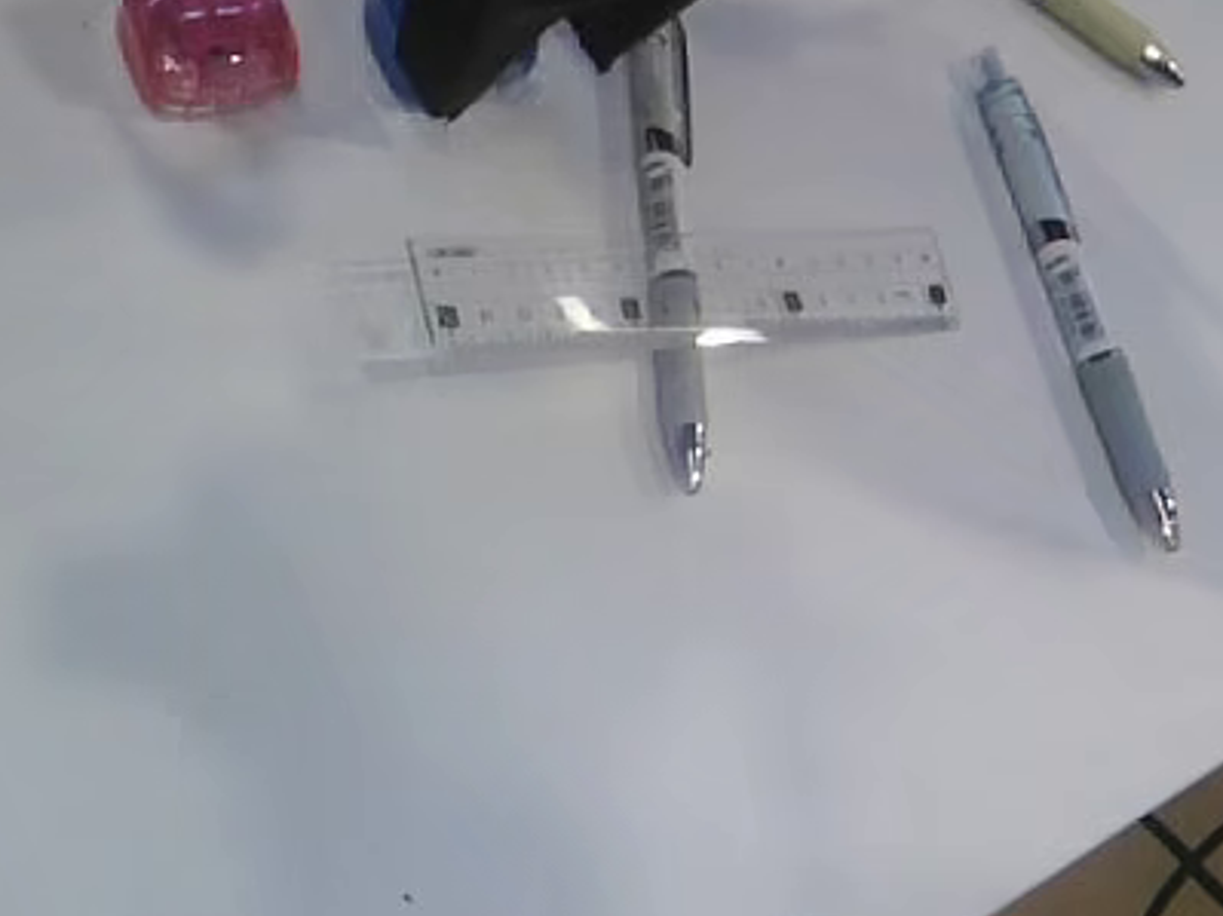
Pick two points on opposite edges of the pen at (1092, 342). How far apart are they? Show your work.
Physical size ≈ 14.9 cm
Edges: (987, 54), (1167, 549)
Size in pixels = √((1167 - 987)² + (549 - 54)²) = 527 px
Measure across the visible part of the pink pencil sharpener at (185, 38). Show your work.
Physical size ≈ 3.9 cm
Edges: (121, 38), (295, 38)
Size in pixels = 295 - 121 = 174 px
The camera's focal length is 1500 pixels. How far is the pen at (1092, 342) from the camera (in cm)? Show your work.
Depth = focal length × physical size / size in pixels = 1500 × 14.9 / 527 = 42.4 cm
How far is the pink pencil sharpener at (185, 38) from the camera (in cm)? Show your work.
Depth = focal length × physical size / size in pixels = 1500 × 3.9 / 174 = 33.6 cm
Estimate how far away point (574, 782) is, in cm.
34.0
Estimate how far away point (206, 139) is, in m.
0.355
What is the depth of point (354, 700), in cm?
33.0
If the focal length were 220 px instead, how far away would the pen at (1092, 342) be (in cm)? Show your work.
Depth = focal length × physical size / size in pixels = 220 × 14.9 / 527 = 6.2 cm
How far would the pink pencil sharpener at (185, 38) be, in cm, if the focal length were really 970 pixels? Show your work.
Depth = focal length × physical size / size in pixels = 970 × 3.9 / 174 = 21.7 cm
